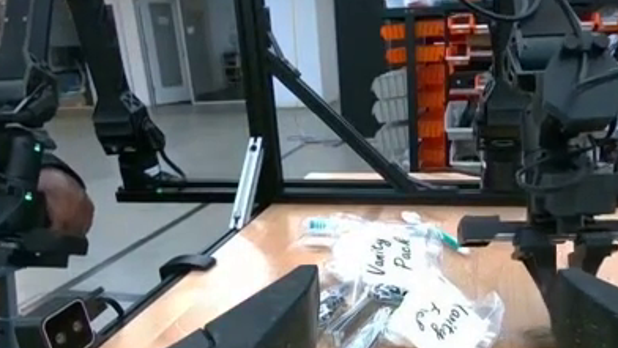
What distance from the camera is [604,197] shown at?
0.361m

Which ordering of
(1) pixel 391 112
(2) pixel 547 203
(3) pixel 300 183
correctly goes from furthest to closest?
(1) pixel 391 112 → (3) pixel 300 183 → (2) pixel 547 203

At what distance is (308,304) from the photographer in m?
0.091

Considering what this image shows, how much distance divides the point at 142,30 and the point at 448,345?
4.774 meters

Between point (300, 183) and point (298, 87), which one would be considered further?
point (300, 183)

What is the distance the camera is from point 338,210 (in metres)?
0.756

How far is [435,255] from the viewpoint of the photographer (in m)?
0.543

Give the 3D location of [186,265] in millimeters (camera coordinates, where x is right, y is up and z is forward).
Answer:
(-136, -105, 599)

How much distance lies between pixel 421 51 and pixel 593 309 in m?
2.370

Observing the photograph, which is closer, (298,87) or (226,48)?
(298,87)

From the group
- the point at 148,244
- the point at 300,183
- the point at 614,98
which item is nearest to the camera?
the point at 614,98

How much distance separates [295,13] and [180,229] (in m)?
2.141

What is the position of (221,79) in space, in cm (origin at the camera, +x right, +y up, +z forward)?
(-73.6, 81.8, 461.1)

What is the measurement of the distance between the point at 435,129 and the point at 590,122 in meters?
2.107

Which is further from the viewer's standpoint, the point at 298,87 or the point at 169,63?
the point at 169,63

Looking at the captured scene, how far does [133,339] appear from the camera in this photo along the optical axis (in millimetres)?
466

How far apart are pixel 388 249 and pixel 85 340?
28.1 centimetres

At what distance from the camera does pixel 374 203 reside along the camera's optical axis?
0.756m

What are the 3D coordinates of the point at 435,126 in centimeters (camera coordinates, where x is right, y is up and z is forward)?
(61.4, 22.7, 238.7)

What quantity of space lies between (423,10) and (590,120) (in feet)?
6.755

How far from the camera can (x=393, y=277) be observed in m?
0.467

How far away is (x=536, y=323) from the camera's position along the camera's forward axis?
1.341ft

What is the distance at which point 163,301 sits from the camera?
1.743ft
